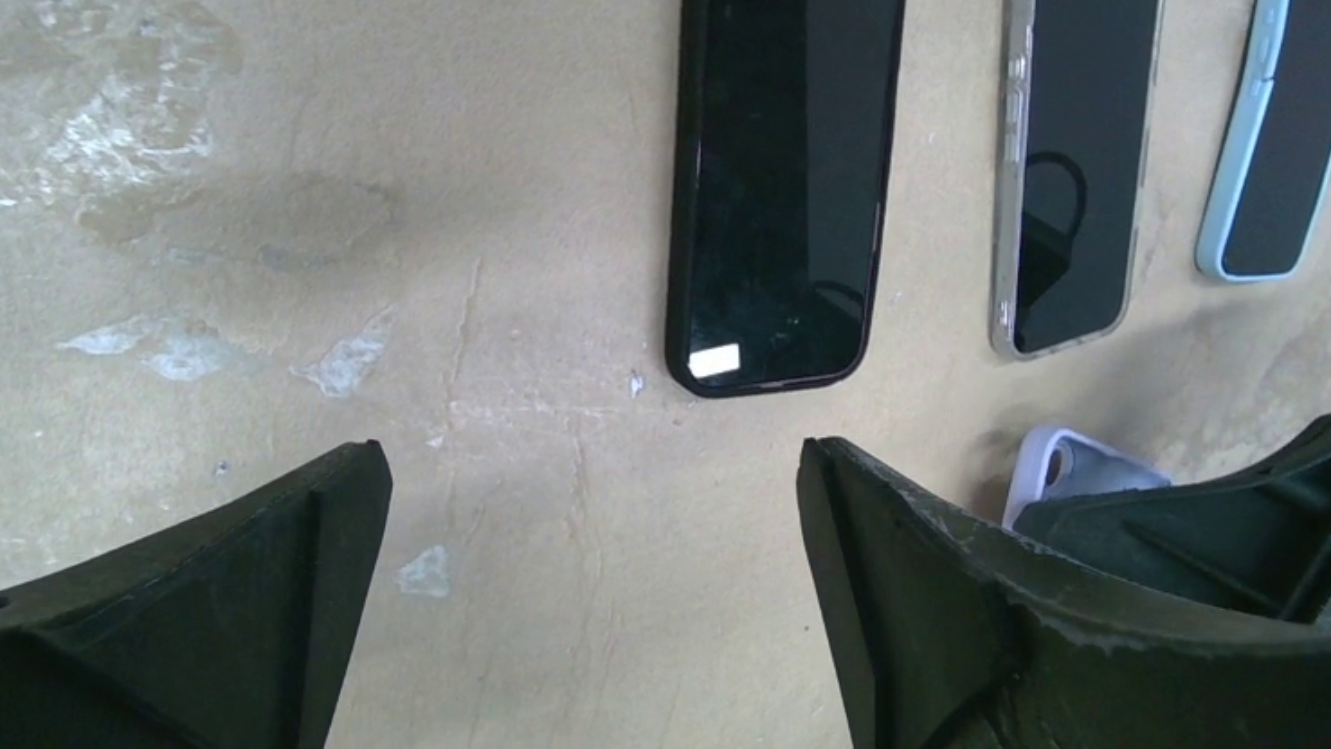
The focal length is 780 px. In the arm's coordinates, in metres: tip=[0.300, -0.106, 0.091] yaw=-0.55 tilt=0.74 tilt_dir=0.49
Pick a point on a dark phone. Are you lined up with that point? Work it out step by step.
Dark phone: pixel (1094, 0)
Going straight down, the gripper lands at: (485, 355)
Error right in the picture ≈ 0.223 m
Error up in the picture ≈ 0.113 m
Picture right, in the arm's axes = (cos(yaw), sin(yaw)) = (cos(-0.55), sin(-0.55)) = (0.853, -0.523)
Picture up, in the arm's axes = (-sin(yaw), cos(yaw)) = (0.523, 0.853)
Move = error right × picture right + error up × picture up = 0.223 × (0.853, -0.523) + 0.113 × (0.523, 0.853) = (0.249, -0.020) m
Goal = tip + move = (0.300, -0.106) + (0.249, -0.020) = (0.549, -0.126) m
Length of the move = √(0.249² + (-0.020)²) = 0.250 m
Lined up (within 0.02 m)? 0.250 ≥ 0.02, so no
